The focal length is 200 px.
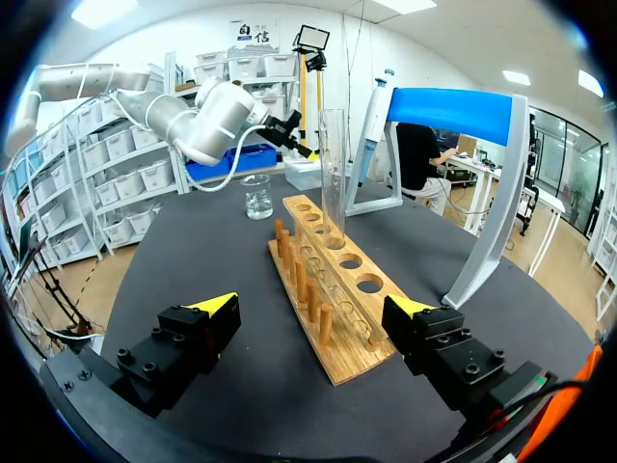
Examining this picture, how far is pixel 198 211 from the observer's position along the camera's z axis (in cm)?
48.2

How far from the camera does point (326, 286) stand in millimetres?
239

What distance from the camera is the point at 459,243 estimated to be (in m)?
0.320

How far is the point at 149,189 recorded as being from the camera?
4.656 feet

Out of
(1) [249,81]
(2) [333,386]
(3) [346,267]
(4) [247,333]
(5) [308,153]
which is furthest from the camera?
(1) [249,81]

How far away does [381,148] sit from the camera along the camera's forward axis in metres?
2.664

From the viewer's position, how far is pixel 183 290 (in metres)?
0.247

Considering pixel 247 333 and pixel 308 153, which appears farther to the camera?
pixel 308 153

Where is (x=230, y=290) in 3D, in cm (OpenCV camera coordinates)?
(-11.2, 9.0, 25.4)

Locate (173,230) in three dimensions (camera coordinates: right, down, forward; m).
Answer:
(-0.331, 0.012, 0.402)

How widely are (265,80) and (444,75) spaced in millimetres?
3714

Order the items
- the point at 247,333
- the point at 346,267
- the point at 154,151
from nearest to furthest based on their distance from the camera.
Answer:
the point at 247,333
the point at 346,267
the point at 154,151

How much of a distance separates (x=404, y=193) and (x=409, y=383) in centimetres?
167.7

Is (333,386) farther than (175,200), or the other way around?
(175,200)

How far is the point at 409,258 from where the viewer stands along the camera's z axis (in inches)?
11.82

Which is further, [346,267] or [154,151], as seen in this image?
[154,151]

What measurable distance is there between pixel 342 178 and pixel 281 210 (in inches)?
12.33

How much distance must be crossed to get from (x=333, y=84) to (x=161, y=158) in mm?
2211

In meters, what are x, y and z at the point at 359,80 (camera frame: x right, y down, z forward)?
(0.630, -1.948, 2.190)

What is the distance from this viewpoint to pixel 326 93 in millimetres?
2135

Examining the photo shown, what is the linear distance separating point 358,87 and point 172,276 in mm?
2889

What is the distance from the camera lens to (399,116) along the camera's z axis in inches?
11.15

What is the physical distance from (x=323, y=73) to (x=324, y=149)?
2582 millimetres
